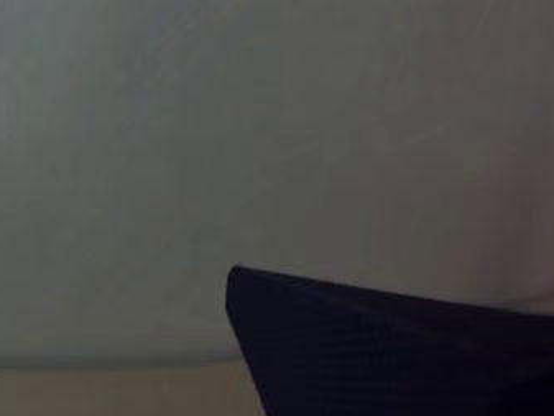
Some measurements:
which nearer point <401, 193> or point <94, 83> = Point <94, 83>
which nearer point <7, 183> or point <415, 203> = Point <7, 183>
which nearer point <18, 234> or point <191, 323> = Point <18, 234>
point-to-point distance point <415, 203>–point <7, 183> = 0.518m
camera range to point <152, 380> = 0.677m
